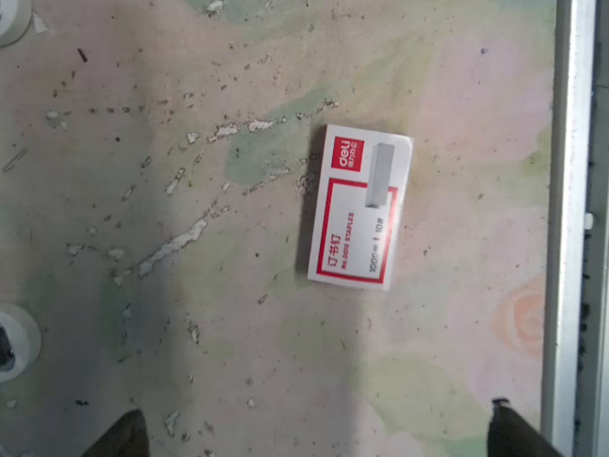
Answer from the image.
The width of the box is 2.9cm.
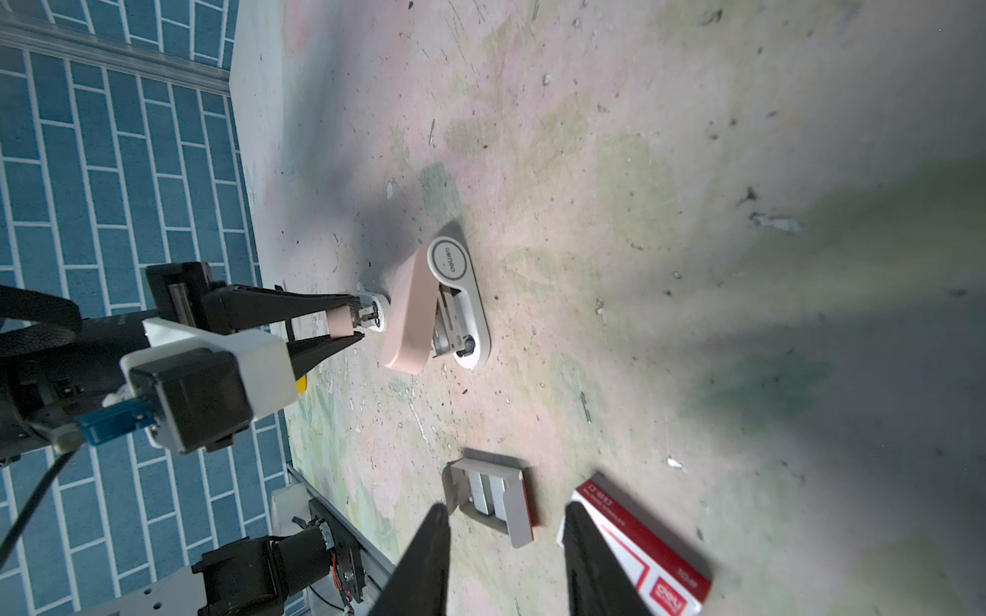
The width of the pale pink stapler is 4.6cm.
